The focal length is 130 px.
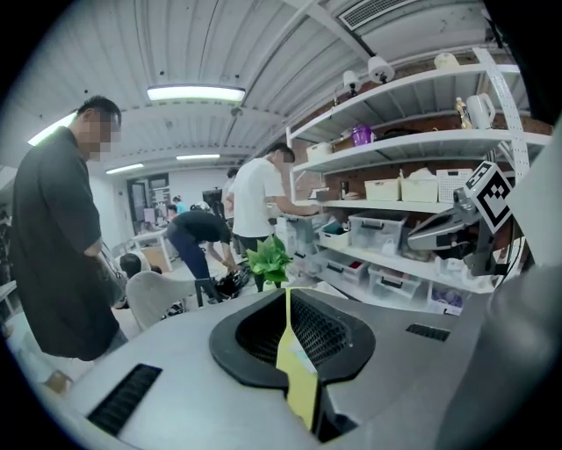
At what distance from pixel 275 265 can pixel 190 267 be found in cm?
124.9

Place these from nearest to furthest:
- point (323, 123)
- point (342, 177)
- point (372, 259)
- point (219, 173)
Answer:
point (372, 259)
point (323, 123)
point (342, 177)
point (219, 173)

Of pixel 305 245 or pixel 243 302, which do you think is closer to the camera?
pixel 243 302

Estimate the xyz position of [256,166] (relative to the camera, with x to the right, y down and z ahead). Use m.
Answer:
(-0.203, -0.429, 0.949)

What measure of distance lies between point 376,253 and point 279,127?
3404 millimetres

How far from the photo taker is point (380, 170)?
4.226 ft

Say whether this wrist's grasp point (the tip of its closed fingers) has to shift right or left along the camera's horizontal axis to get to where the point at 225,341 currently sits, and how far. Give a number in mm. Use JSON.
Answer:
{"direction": "left", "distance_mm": 31}

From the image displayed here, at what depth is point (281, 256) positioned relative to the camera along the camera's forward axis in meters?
0.395

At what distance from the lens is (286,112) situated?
2.475 m

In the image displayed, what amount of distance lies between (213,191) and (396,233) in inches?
216.99

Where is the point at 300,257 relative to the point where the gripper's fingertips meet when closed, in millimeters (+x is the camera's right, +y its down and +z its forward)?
(199, 367, 1444)

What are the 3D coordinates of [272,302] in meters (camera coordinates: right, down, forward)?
(-0.008, 0.058, 0.087)

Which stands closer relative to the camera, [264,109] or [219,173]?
[264,109]

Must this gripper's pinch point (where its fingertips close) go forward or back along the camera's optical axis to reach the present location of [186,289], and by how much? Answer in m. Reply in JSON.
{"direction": "forward", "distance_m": 0.628}

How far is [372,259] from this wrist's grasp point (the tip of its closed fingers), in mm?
1101

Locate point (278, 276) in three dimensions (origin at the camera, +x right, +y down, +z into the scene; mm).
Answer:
(-14, 156, 371)

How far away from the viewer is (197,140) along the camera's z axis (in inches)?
124.16

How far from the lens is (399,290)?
0.775m

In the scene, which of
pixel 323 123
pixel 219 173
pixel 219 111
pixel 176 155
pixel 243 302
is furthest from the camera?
pixel 219 173

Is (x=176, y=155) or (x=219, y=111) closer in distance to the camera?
(x=219, y=111)

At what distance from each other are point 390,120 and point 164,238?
406.4 centimetres

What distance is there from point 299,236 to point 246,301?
138.7cm

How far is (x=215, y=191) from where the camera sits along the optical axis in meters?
4.805

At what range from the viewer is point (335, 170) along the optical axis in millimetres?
1781

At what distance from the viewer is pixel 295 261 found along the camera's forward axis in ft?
5.635

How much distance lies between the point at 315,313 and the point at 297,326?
0.036m

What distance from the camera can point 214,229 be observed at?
1318 mm
